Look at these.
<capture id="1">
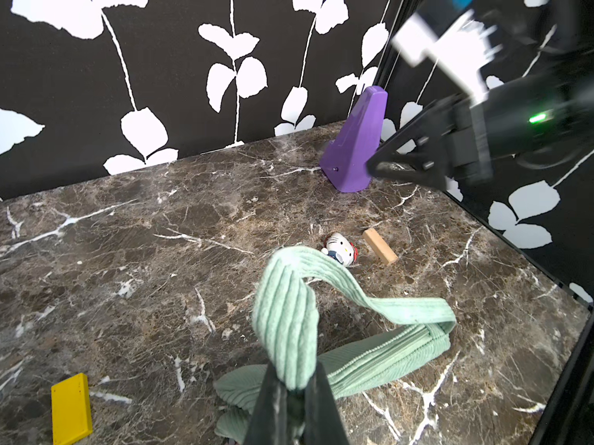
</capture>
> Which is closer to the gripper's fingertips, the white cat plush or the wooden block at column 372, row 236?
The white cat plush
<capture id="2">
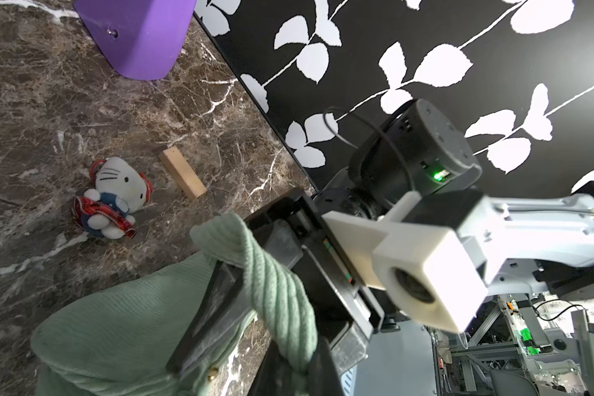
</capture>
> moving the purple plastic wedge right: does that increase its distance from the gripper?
No
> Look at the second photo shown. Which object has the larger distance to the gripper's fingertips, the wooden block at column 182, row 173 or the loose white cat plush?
The wooden block
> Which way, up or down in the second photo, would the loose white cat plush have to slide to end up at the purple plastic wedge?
Up
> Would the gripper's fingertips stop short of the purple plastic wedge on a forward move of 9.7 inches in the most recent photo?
Yes
